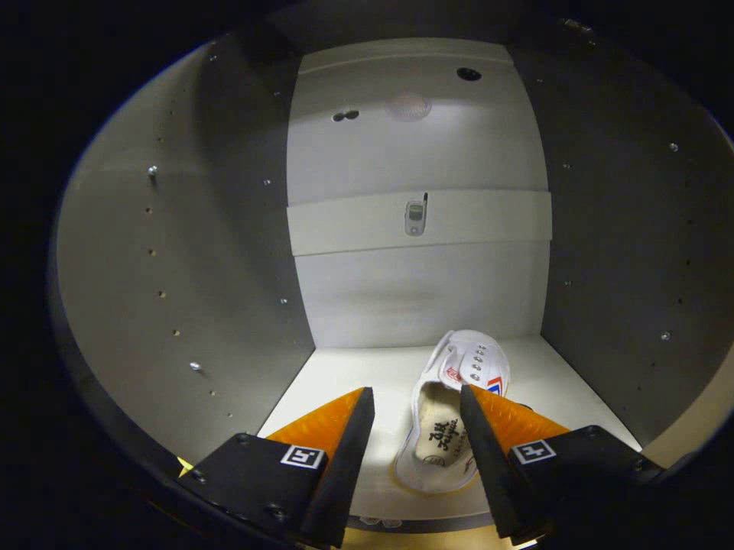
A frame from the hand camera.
| the horizontal rail at [485, 218] distance to camera | 26.6cm. |
| the pale bottom shelf at [349, 373] distance to camera | 28.3cm. |
| less depth (pixel [289, 202] vs pixel [238, 177]) | Pixel [238, 177]. |
| the household shoe cabinet at [417, 283] z distance from camera | 30.4cm. |
| the household shoe cabinet at [417, 283]–the back panel at [417, 153] distance | 18.3cm. |
| spatial distance the pale bottom shelf at [349, 373] to the horizontal rail at [485, 218] | 27.2cm. |
